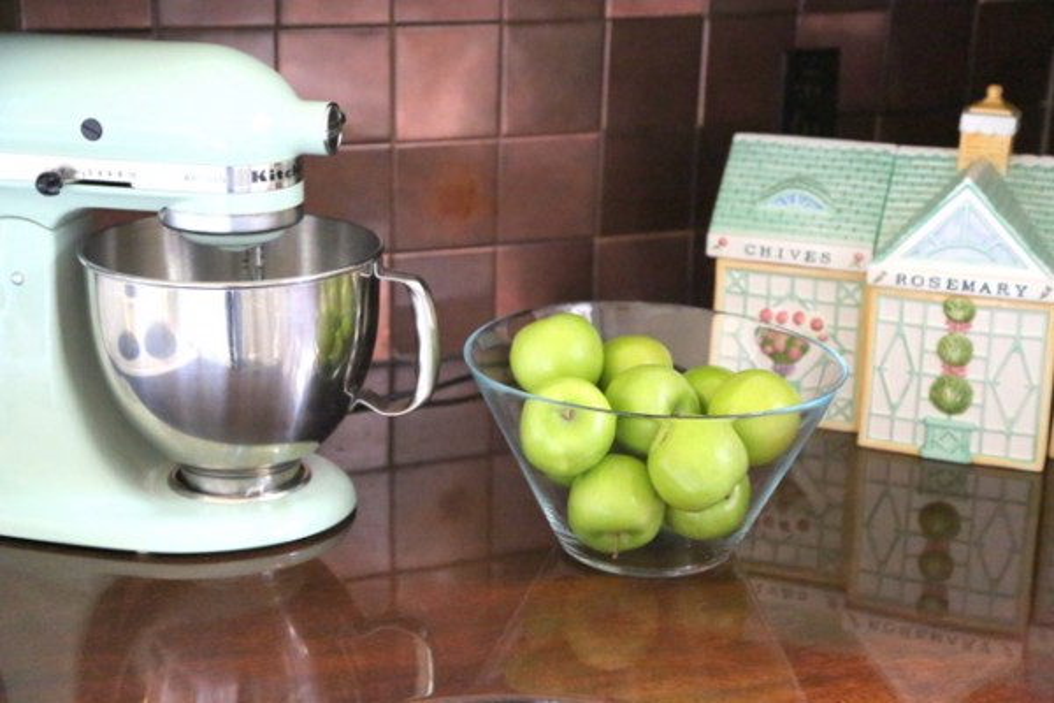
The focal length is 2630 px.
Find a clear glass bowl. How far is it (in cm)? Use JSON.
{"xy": [685, 350], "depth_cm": 207.2}
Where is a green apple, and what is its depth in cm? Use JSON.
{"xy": [615, 505], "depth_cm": 180.8}
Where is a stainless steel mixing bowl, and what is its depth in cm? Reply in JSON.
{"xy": [246, 343], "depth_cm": 179.0}
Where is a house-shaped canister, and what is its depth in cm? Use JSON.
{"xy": [801, 239], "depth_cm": 207.1}
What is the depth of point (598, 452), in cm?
180.5
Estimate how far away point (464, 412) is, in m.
2.126
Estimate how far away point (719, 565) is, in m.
1.873
